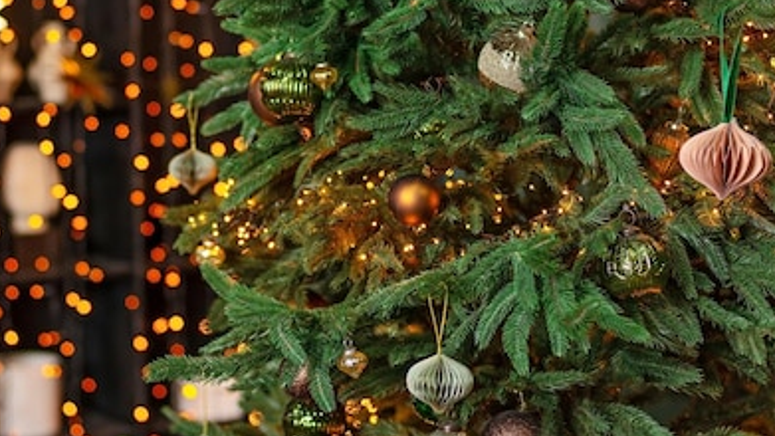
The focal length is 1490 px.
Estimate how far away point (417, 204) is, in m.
1.769
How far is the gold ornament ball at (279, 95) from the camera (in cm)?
185.4
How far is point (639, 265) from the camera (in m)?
1.671
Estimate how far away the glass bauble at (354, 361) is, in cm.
173.2
